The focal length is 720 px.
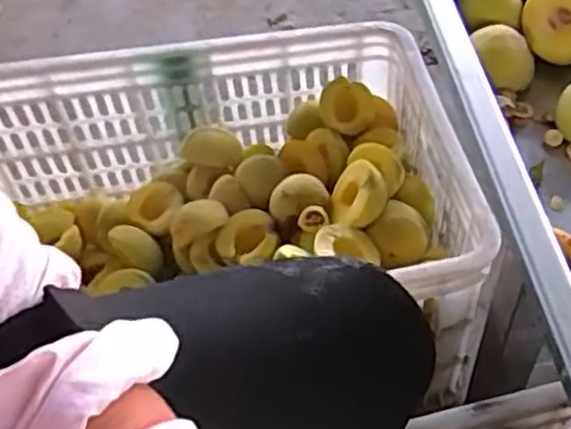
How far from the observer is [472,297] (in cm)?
64.7

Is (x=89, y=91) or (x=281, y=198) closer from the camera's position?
(x=281, y=198)

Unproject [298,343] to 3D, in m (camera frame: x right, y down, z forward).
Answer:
(0.008, 0.074, 0.416)

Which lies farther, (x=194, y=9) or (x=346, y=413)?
(x=194, y=9)

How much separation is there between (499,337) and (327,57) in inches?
15.92

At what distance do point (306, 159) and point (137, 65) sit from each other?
0.658 feet

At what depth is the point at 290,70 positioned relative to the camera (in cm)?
84.6

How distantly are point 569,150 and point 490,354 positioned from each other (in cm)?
18.8

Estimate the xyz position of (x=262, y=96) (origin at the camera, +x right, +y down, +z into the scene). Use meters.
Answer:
(-0.024, -0.137, 0.864)

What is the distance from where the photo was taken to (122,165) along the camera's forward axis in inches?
35.64

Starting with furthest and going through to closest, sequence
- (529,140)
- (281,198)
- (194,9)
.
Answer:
(194,9) > (281,198) > (529,140)

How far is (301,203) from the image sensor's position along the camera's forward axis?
2.422 ft

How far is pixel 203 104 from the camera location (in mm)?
847

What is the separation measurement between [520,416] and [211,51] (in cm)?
50.8

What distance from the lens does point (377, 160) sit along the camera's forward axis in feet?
2.400

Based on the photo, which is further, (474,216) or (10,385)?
(474,216)

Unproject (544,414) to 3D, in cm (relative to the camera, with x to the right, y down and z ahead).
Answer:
(19.0, 14.7, 50.5)

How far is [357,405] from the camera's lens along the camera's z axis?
412 millimetres

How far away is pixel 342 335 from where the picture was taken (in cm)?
42.4

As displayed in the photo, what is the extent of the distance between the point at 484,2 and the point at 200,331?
0.342m

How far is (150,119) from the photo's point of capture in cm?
86.3

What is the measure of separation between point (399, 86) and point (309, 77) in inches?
4.31

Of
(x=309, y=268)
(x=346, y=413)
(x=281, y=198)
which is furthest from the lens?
(x=281, y=198)
